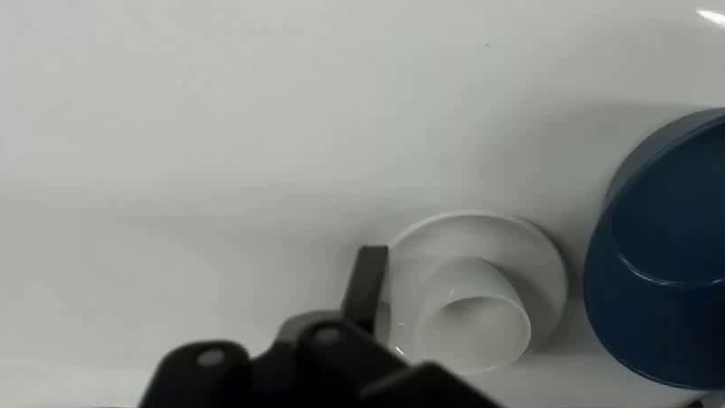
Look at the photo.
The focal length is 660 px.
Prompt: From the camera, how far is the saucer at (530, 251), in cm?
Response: 38.1

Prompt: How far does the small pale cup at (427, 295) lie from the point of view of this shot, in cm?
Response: 36.7

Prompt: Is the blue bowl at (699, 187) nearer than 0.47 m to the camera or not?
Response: Yes.

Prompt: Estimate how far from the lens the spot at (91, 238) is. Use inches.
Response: 15.9

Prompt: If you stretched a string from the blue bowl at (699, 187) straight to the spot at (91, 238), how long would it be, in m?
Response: 0.355

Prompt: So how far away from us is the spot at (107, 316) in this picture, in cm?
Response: 43.5

